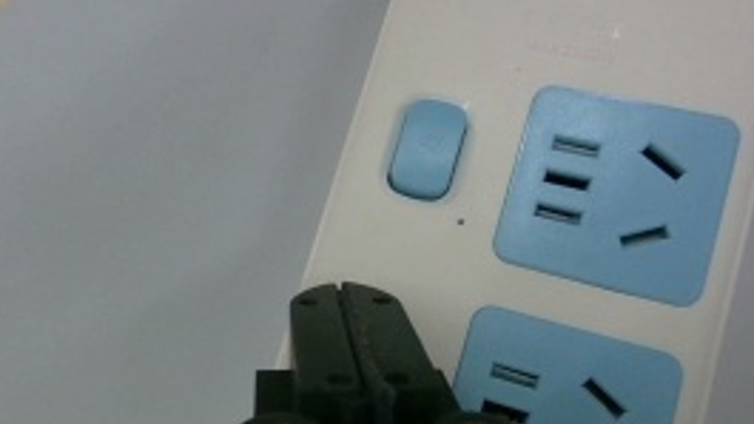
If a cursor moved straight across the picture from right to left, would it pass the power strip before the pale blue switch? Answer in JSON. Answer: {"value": "yes"}
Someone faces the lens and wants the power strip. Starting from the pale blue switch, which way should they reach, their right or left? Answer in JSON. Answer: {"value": "left"}
